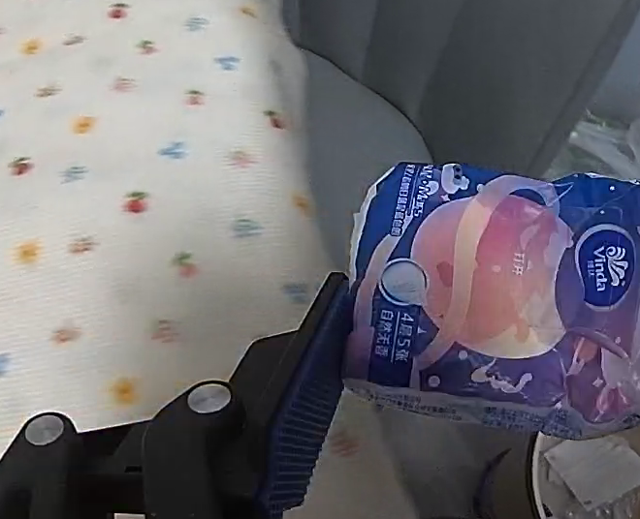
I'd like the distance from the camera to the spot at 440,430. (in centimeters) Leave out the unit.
85.7
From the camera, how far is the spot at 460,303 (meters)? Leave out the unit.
0.110
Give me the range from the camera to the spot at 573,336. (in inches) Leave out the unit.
4.0
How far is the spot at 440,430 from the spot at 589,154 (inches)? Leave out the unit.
19.4
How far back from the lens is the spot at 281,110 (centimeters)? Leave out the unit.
19.8
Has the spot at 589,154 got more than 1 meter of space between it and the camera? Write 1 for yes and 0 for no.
0
